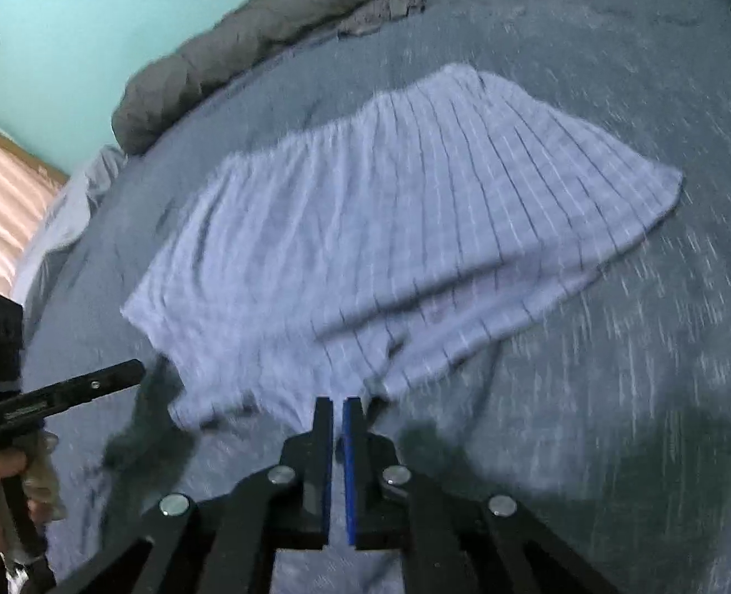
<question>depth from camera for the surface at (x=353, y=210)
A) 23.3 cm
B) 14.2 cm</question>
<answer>A) 23.3 cm</answer>
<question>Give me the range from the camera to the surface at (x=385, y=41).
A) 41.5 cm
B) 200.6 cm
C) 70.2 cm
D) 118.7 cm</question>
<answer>A) 41.5 cm</answer>
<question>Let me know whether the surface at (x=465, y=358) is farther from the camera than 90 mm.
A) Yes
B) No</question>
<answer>A) Yes</answer>
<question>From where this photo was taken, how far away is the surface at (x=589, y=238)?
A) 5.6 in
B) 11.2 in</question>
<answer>A) 5.6 in</answer>
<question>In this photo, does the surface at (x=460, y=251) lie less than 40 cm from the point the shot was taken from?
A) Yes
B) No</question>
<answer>A) Yes</answer>
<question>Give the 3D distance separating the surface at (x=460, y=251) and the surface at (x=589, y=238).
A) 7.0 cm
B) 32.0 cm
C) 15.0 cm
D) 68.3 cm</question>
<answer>A) 7.0 cm</answer>
